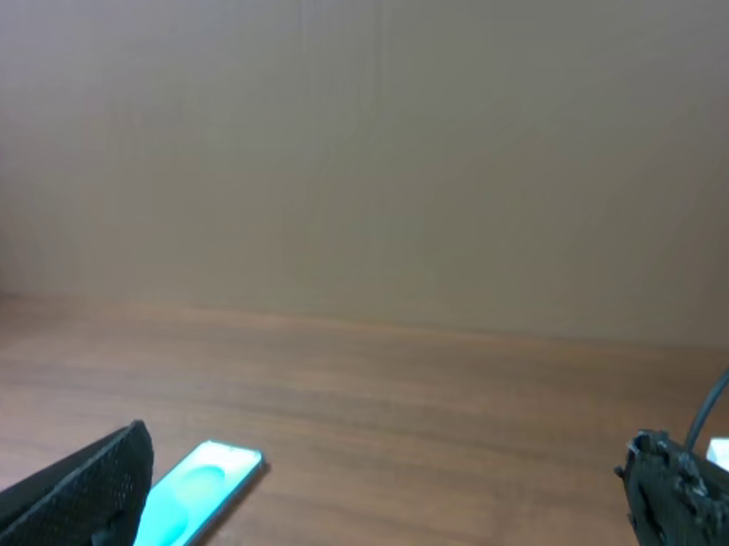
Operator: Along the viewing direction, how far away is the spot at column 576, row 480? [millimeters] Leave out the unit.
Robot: 384
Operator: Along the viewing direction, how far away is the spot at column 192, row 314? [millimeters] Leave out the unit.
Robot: 770
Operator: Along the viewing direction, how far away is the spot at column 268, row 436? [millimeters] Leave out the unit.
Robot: 469
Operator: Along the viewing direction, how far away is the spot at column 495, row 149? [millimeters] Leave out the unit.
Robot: 566
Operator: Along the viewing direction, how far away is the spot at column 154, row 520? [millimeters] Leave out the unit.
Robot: 369
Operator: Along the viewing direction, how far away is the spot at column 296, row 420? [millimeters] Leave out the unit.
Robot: 489
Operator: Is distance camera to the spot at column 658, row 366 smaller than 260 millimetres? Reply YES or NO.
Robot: NO
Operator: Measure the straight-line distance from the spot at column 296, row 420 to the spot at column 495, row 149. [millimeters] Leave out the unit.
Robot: 372
